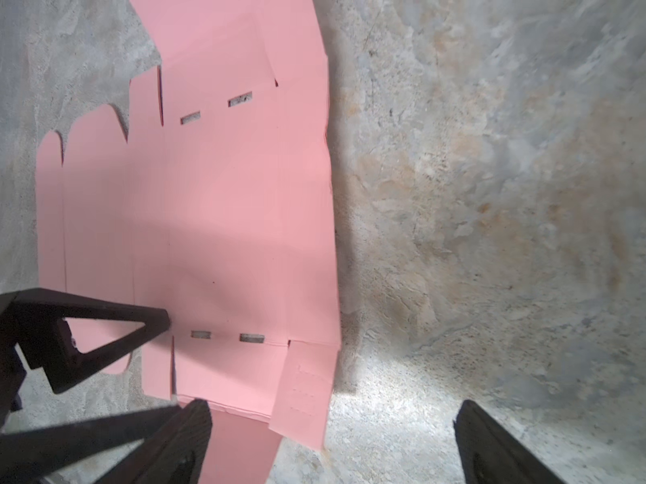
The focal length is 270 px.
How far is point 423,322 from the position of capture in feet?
0.442

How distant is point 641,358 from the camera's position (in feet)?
0.335

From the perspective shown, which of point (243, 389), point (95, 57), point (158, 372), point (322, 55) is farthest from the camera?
point (95, 57)

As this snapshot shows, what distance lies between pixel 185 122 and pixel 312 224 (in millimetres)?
129

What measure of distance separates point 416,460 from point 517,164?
0.143 metres

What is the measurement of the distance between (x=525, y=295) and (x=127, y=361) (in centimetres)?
28.2

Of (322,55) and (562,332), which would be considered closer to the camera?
(562,332)

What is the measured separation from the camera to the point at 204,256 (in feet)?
0.628

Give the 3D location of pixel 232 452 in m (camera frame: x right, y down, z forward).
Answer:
(-0.052, 0.114, 0.150)

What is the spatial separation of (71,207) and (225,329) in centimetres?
20.9

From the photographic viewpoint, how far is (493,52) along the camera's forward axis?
0.130 metres

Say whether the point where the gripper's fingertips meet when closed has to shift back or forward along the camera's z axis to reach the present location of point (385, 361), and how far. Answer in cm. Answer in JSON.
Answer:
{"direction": "forward", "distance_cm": 5.0}

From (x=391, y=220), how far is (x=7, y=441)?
0.552 ft

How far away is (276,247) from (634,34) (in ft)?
0.586

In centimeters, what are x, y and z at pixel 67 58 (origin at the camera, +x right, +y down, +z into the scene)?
(-24.0, -16.1, 27.2)

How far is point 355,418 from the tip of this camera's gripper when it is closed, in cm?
6.8

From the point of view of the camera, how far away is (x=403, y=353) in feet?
0.451

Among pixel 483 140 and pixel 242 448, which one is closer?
pixel 483 140

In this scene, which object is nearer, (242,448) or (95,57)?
(242,448)

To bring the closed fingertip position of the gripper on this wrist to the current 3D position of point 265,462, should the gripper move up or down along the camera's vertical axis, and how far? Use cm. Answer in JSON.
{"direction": "down", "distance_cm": 5.9}

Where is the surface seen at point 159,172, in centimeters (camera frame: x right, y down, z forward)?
(-12.5, -4.9, 21.4)

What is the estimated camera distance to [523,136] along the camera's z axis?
12.3 centimetres

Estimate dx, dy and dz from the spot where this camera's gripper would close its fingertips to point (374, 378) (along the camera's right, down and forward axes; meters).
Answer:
(0.027, 0.013, 0.052)

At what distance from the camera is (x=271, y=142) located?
0.171m

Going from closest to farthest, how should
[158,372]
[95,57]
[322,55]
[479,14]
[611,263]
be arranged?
[611,263], [479,14], [322,55], [158,372], [95,57]

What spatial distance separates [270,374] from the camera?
167mm

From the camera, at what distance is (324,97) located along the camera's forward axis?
0.507 ft
